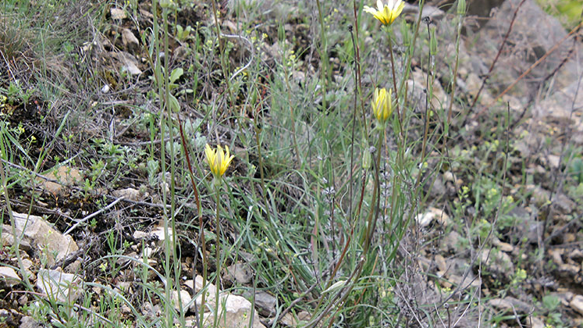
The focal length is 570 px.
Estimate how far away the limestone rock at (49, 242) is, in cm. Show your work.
Edges: (12, 212), (63, 259)
Physical size ≈ 19.1 cm
Size in pixels = √((63 − 12)² + (259 − 212)²) = 69 px
Depth = focal length × physical size ÷ size in pixels = 570 × 19.1 ÷ 69 = 157.8 cm
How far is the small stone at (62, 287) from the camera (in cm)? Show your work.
Edges: (36, 279), (81, 292)
Physical size ≈ 11.7 cm
Size in pixels = √((81 − 36)² + (292 − 279)²) = 47 px
Depth = focal length × physical size ÷ size in pixels = 570 × 11.7 ÷ 47 = 141.9 cm
